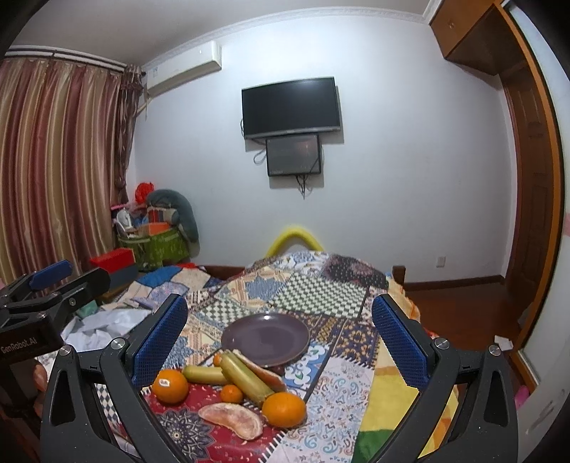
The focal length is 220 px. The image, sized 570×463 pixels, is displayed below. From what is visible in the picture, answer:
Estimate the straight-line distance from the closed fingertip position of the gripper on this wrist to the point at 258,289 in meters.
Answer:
0.597

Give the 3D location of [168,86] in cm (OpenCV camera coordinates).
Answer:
(-108.6, -147.6, 160.3)

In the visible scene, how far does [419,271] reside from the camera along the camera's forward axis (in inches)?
60.67

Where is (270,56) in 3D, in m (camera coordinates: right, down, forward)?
(-0.070, -1.482, 1.365)

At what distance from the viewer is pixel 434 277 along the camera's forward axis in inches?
59.76

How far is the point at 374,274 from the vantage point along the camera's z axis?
0.753 metres

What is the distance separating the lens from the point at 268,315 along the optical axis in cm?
53.5

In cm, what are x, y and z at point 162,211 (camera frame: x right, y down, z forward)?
(-100.9, -21.9, 172.2)

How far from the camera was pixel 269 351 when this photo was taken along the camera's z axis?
41.6cm

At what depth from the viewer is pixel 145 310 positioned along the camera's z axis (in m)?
0.773

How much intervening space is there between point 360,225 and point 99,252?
2.186m

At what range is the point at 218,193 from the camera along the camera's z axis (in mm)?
1776

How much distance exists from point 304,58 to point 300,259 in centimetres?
156.7

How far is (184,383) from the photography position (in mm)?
280

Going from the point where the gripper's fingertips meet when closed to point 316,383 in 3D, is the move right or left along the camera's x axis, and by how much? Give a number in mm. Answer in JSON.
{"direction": "right", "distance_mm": 63}

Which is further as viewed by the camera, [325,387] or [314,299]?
[314,299]

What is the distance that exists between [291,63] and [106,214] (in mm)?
2024

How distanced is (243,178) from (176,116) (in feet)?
3.158

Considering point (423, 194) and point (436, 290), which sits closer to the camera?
point (423, 194)

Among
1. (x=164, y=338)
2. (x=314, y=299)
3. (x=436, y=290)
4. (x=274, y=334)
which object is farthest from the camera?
(x=436, y=290)

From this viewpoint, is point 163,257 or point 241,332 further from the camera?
point 163,257

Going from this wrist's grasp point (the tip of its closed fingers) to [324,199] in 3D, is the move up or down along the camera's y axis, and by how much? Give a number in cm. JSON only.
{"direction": "up", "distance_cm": 30.9}

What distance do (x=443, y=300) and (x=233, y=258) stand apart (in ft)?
6.008

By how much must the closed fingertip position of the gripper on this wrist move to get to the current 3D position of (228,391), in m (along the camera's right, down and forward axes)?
(-0.079, 0.207, 0.147)

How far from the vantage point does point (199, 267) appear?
1.250 metres

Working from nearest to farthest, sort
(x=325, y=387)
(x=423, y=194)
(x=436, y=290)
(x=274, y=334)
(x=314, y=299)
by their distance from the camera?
1. (x=325, y=387)
2. (x=274, y=334)
3. (x=314, y=299)
4. (x=423, y=194)
5. (x=436, y=290)

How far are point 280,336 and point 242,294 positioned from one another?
24.6 centimetres
